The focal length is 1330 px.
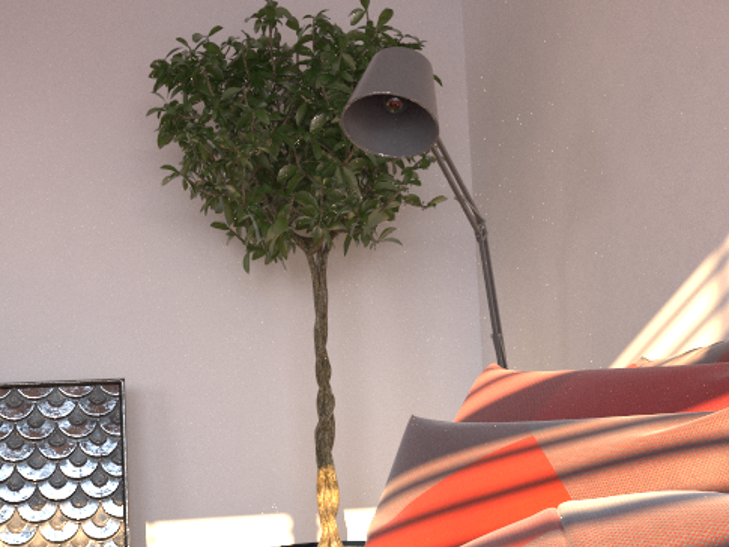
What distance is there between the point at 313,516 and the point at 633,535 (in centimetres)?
292

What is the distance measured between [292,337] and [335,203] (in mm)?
687

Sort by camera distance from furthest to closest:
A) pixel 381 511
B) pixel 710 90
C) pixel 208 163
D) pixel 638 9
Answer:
pixel 208 163
pixel 638 9
pixel 710 90
pixel 381 511

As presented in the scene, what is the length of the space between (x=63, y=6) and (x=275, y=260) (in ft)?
3.21

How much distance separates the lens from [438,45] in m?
4.08

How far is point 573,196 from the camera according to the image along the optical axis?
129 inches

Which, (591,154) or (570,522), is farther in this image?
(591,154)

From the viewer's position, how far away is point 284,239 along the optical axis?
3425mm

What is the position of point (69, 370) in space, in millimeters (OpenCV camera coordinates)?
(-827, 272, 3728)

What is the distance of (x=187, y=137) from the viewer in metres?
3.39

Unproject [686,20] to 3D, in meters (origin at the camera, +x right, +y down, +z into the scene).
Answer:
(0.65, -0.51, 2.67)

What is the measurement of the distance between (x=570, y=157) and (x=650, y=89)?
47cm

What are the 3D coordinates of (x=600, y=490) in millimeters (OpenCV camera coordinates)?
(278, 255, 1572)

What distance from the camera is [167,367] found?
379cm

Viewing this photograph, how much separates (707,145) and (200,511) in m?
1.87

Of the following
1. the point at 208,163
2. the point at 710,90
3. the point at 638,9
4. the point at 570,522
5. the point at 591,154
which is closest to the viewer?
the point at 570,522

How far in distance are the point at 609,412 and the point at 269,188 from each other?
164cm

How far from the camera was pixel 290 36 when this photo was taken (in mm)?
3978

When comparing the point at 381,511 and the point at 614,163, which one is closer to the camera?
the point at 381,511

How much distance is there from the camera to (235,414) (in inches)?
150

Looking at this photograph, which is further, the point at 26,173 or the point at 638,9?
the point at 26,173

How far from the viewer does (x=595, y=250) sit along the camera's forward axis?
3146 millimetres

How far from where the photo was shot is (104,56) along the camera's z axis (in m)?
3.85
